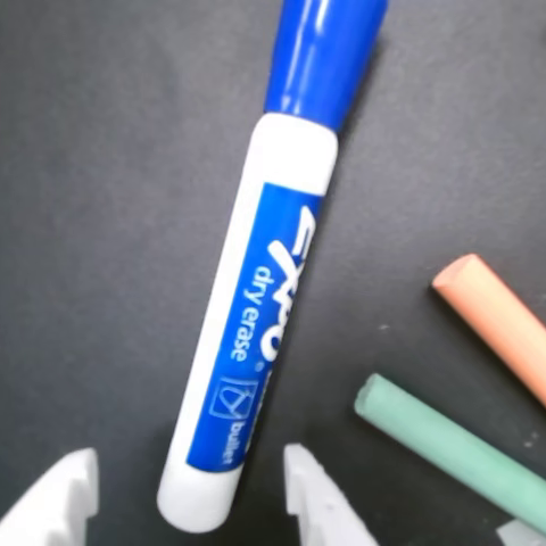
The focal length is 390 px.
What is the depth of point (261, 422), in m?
0.10
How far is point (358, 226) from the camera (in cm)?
8.2
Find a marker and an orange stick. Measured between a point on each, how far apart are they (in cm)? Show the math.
Marker: at (327, 36), depth ≈ 6.3 cm
Orange stick: at (471, 287), depth ≈ 7.1 cm
Offset in the image plane ≈ 4.8 cm
Depth offset = 7.1 − 6.3 = 0.8 cm
Distance = √(offset in the image plane² + depth offset²) = √(4.8² + 0.8²) = 4.9 cm
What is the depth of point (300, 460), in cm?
8.6
